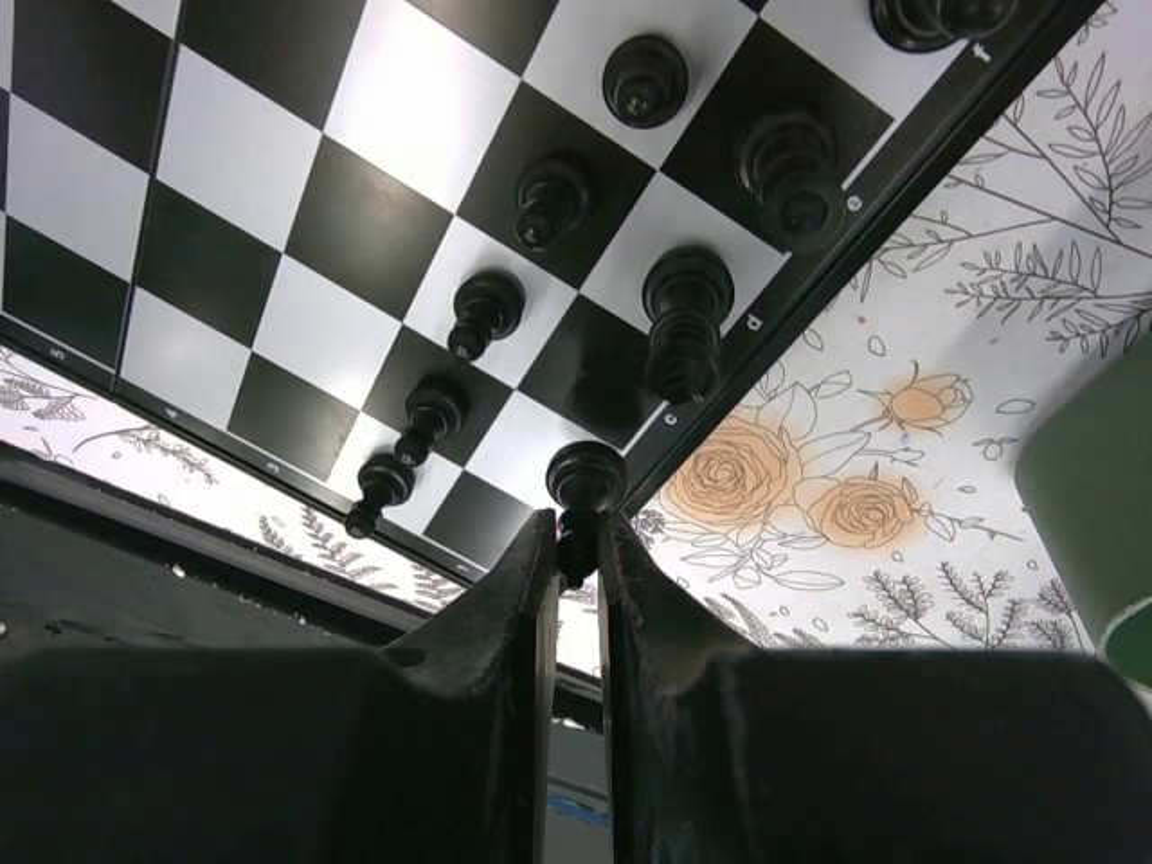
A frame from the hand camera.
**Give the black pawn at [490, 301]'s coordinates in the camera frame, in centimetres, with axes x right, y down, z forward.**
[-2.0, -3.0, 15.5]

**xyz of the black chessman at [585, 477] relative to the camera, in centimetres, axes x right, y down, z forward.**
[0.1, 0.9, 16.3]

